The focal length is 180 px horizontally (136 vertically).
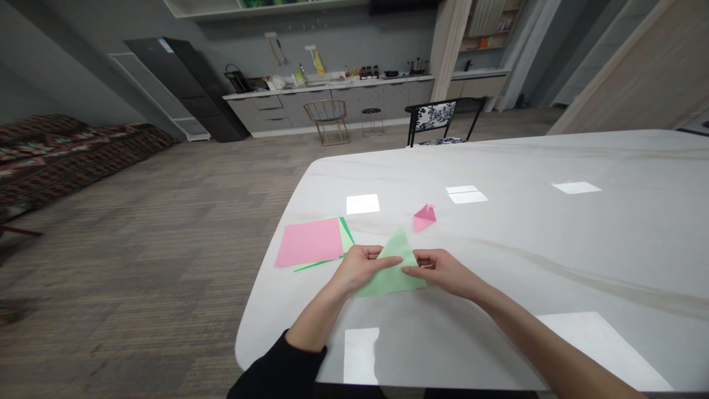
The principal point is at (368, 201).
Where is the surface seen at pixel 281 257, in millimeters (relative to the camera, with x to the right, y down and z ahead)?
(-202, 174, 410)

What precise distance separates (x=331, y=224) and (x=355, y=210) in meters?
0.09

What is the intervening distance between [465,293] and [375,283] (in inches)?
5.43

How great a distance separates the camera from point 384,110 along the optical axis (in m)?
2.94

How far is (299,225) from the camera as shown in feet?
1.59

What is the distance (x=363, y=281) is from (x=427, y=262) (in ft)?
0.43

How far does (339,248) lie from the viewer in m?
0.41

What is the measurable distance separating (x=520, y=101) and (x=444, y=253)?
16.312ft

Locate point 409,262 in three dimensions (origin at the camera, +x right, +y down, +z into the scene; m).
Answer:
(0.071, 0.140, 0.301)

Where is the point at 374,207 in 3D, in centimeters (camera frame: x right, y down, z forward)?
(1.9, 2.3, 52.2)

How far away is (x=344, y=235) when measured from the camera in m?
0.44

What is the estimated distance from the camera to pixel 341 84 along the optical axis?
2.71 m

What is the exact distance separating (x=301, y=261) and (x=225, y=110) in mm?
3820

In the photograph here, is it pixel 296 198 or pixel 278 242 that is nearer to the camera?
pixel 278 242

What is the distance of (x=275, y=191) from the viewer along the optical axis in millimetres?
1744

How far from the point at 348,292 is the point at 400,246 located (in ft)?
0.40

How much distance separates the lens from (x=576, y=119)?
1.86m

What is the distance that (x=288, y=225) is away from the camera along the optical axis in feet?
1.60

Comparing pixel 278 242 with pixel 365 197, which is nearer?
pixel 278 242

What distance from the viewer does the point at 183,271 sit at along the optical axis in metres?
1.20
